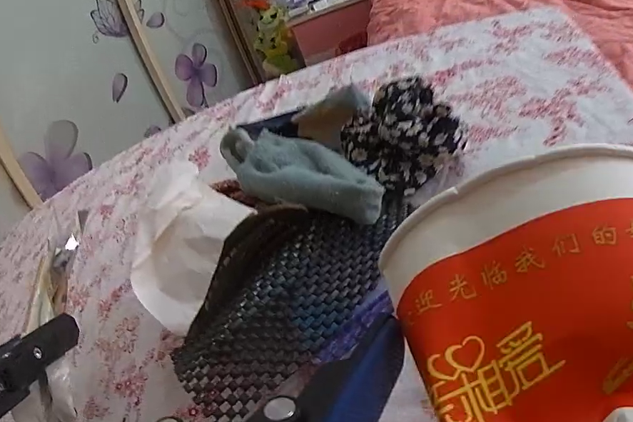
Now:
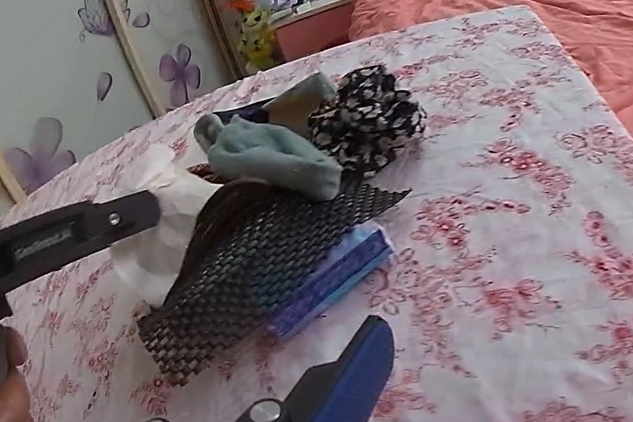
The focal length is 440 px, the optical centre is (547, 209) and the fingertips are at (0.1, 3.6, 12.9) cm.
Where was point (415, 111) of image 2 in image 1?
[457, 127]
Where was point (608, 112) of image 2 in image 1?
out of view
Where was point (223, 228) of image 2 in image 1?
[258, 255]
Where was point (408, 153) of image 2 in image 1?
[448, 169]
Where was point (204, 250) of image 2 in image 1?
[239, 280]
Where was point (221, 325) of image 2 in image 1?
[265, 363]
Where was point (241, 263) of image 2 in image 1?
[281, 294]
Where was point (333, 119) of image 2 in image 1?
[369, 134]
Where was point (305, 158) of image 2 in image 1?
[343, 179]
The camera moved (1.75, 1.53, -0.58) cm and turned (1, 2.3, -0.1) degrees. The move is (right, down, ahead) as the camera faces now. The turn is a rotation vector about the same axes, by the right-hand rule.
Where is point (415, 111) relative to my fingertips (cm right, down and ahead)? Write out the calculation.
Match in image 1: (457, 127)
Lens distortion: too large to triangulate
Depth ≈ 25.3 cm
Right of the camera ≈ -8.0 cm
Down from the camera ≈ -5.9 cm
Offset = (right, down, depth) - fingertips = (-8.0, -5.9, 25.3) - (0.1, 3.6, 12.9) = (-8.1, -9.5, 12.4) cm
Would the fingertips close on that exact spot? no
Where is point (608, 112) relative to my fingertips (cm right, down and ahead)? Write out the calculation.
Match in image 1: out of view, so can't triangulate
Depth ≈ 29.3 cm
Right of the camera = (x - centre x) × depth / focal length = (608 - 547) × 29.3 / 440 = 4.1 cm
Down from the camera = (y - centre y) × depth / focal length = (112 - 209) × 29.3 / 440 = -6.5 cm
Offset = (right, down, depth) - fingertips = (4.1, -6.5, 29.3) - (0.1, 3.6, 12.9) = (4.0, -10.1, 16.4) cm
Would the fingertips close on that exact spot? no
